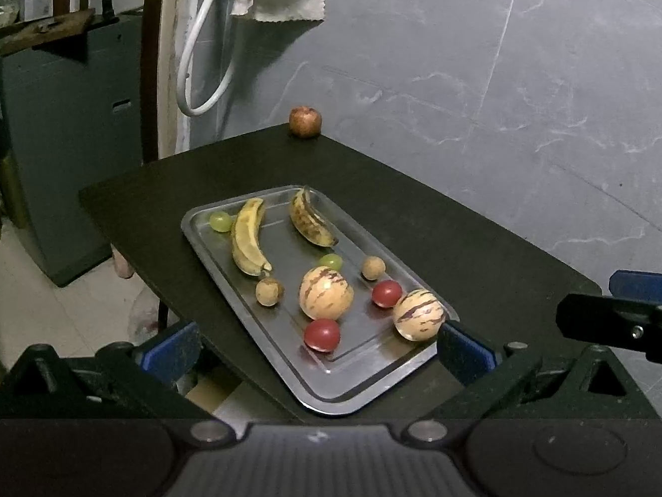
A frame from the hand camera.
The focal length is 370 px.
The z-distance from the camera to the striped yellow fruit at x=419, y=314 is thirty-four centimetres.
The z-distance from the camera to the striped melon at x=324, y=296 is thirty-four centimetres.
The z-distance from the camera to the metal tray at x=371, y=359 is thirty-four centimetres.
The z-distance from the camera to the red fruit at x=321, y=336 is thirty-two centimetres.
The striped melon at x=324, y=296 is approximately five centimetres in width.
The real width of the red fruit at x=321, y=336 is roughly three centimetres.
